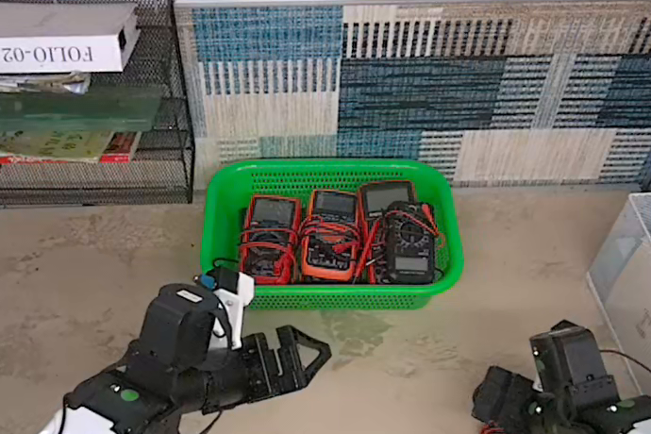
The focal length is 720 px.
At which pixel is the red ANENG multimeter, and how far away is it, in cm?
(380, 197), 108.5 cm
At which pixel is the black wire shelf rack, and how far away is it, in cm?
(168, 161), 103.4 cm
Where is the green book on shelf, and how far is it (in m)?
(23, 124), 0.964 m
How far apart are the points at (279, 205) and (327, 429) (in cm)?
35.3
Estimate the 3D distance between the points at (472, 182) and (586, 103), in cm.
22.7
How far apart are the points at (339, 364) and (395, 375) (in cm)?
8.1
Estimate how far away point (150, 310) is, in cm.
63.2
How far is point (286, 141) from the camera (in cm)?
119.2
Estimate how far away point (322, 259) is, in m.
1.035
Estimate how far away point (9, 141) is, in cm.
102.5
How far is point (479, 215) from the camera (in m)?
1.209
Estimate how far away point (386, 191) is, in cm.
109.0
